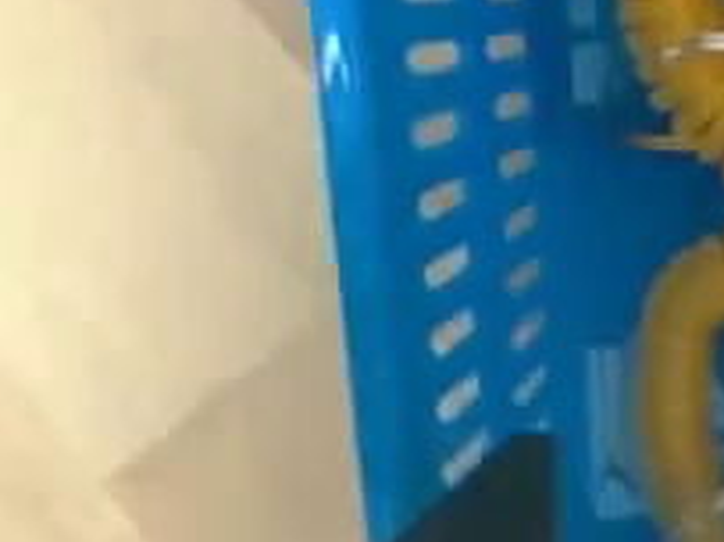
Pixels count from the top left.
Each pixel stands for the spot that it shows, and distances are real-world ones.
how far the spot at (465, 144) from the spot at (37, 26)
Roughly is fine.
Answer:
7 centimetres
What's the range from the camera to the spot at (269, 536)? Roughly is fine.
Answer:
18 centimetres
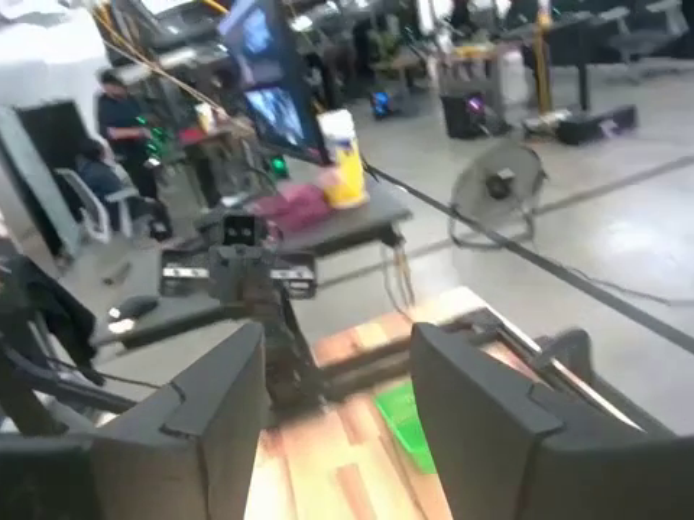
how far the spot at (227, 224) from the spot at (336, 185)
Roughly is fine.
Answer:
58 centimetres
What's the range from the camera to the spot at (227, 224)? Roughly is fine.
Answer:
57 centimetres
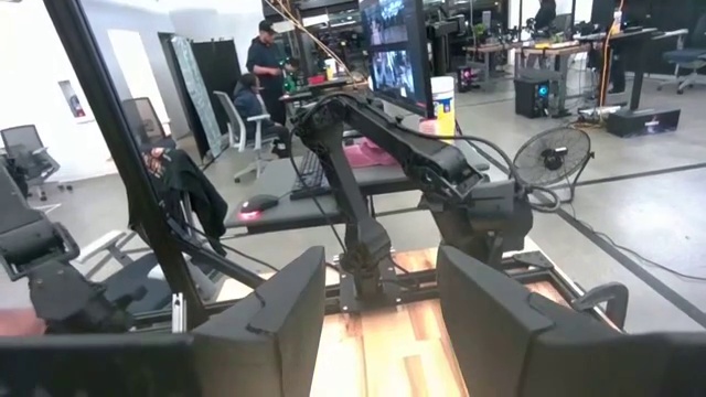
how far the spot at (221, 27) from the spot at (688, 50)
Roughly is fine.
Answer:
613 centimetres
What's the range from the camera to the spot at (221, 27)? Roughly is fine.
Answer:
499 centimetres
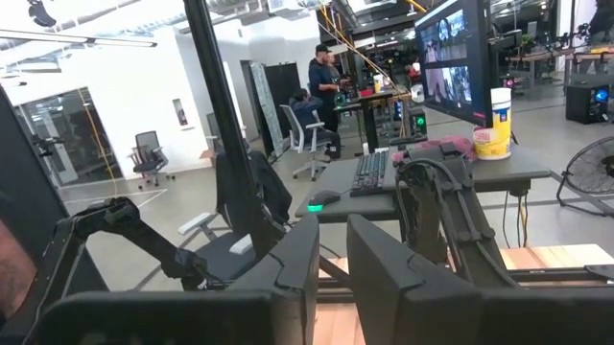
how far the spot at (343, 241) from the spot at (35, 96)
Roughly is fine.
Answer:
551 centimetres
What's the range from the camera to the spot at (587, 279)? Roughly is fine.
Answer:
63 centimetres
